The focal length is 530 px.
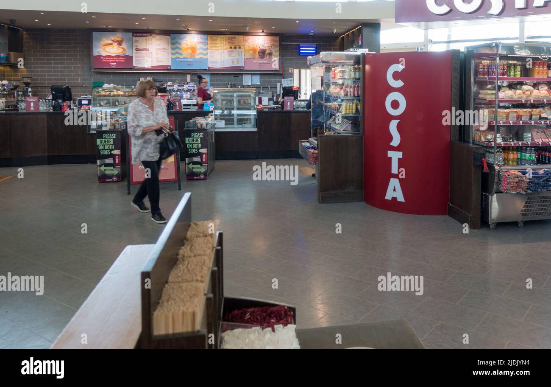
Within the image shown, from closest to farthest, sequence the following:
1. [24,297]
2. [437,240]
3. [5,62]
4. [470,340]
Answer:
[470,340]
[24,297]
[437,240]
[5,62]

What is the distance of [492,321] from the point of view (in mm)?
3709

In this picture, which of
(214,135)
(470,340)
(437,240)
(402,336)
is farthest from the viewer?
(214,135)

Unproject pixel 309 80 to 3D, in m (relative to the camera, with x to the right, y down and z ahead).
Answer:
(0.99, -3.27, 15.26)

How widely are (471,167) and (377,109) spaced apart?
5.25 feet

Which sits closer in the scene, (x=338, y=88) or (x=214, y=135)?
(x=338, y=88)

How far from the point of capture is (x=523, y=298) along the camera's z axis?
4.10 meters

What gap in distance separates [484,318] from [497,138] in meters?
3.02

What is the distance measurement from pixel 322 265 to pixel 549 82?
3.66 meters

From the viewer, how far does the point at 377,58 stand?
6992 mm

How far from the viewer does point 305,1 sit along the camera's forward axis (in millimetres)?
11797

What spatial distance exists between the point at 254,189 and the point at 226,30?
22.3 feet

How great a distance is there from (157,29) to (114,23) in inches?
48.0

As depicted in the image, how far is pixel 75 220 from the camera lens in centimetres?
667

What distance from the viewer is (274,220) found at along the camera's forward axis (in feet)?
21.7

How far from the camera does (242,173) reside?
397 inches

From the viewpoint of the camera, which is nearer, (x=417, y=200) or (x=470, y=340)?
(x=470, y=340)

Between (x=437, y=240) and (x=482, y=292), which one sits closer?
(x=482, y=292)

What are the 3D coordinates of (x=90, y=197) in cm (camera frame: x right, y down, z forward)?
(-281, 5, 803)

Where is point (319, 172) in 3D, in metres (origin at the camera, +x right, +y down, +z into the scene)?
(0.61, -0.29, 7.37)

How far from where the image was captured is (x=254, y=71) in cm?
1441

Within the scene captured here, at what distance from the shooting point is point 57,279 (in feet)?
15.1

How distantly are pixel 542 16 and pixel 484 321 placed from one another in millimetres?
5814
